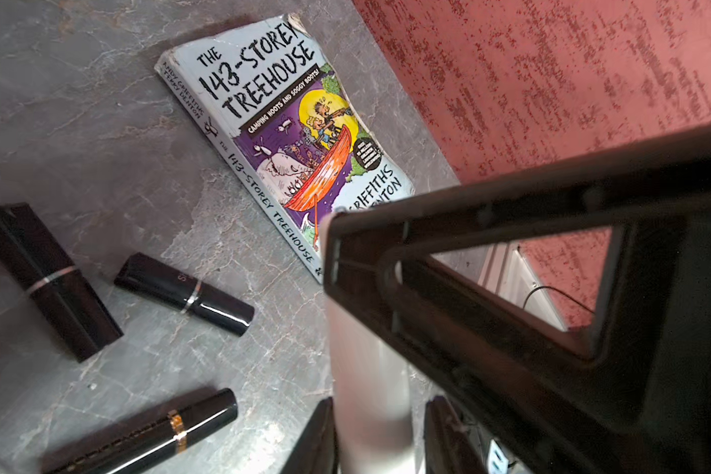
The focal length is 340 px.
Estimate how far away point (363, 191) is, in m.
0.316
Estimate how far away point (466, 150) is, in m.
0.588
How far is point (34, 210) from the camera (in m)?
0.174
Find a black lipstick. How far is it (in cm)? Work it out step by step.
Pixel: (110, 465)
Edges: (129, 433), (147, 469)
Span in pixels = sqrt((147 - 129)^2 + (469 - 433)^2) = 40 px
Real span: about 1.8 cm
Distance = focal length * real span / span in pixels = 340 * 1.8 / 40 = 15.3 cm
